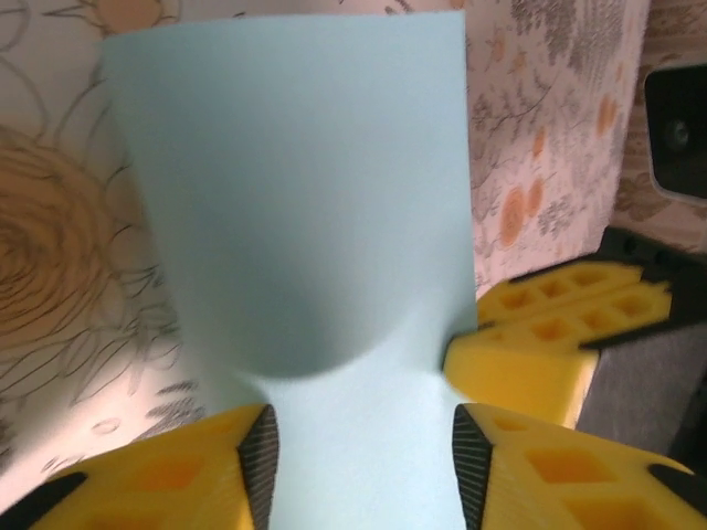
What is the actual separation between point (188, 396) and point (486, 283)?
0.20 metres

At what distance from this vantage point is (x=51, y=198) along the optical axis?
82 mm

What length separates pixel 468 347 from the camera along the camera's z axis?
122 mm

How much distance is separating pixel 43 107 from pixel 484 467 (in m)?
0.10

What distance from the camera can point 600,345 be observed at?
107mm

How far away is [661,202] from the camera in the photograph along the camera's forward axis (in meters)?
0.57

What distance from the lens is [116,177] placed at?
0.09 meters

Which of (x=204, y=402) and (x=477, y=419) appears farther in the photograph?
(x=204, y=402)

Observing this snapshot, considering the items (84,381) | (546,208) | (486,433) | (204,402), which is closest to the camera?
(486,433)

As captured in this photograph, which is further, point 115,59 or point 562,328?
point 562,328

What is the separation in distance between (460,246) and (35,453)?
109mm

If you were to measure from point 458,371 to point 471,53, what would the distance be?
0.14 metres

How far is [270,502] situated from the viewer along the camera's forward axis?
89 millimetres

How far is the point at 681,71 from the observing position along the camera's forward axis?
0.13m

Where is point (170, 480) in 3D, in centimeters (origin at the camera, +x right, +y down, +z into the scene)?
(-3.1, 3.5, 7.0)

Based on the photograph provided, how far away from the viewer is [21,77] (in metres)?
0.07

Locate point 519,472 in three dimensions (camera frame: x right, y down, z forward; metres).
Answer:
(0.024, 0.030, 0.062)
